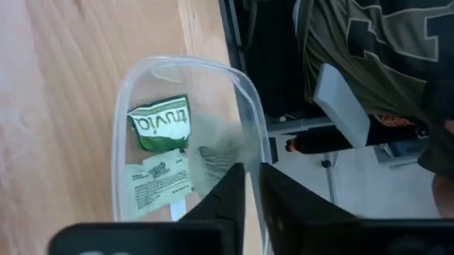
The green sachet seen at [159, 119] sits 3.4 in from the gripper's fingertips.
